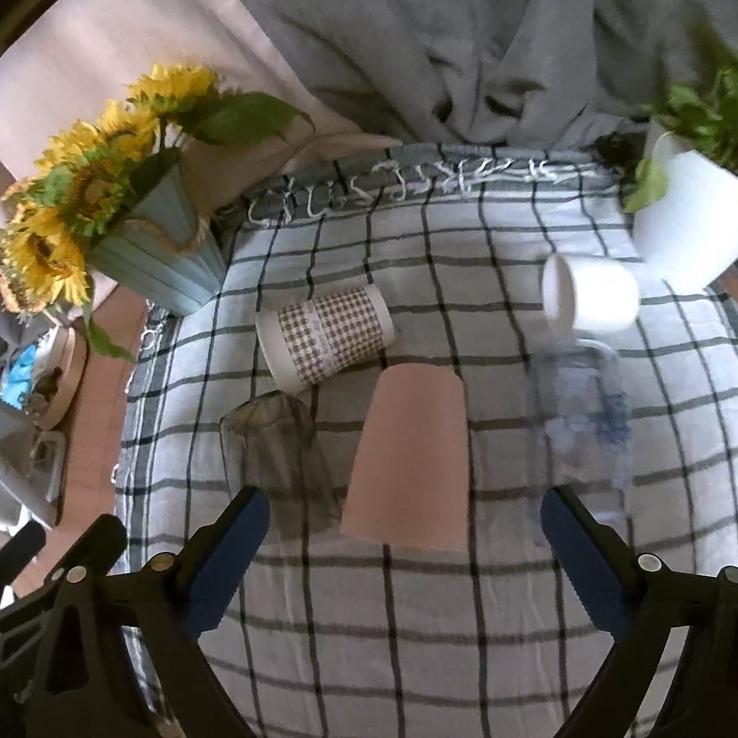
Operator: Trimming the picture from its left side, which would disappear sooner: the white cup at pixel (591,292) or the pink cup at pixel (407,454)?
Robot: the pink cup
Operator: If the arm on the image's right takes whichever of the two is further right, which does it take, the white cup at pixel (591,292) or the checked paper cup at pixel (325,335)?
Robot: the white cup
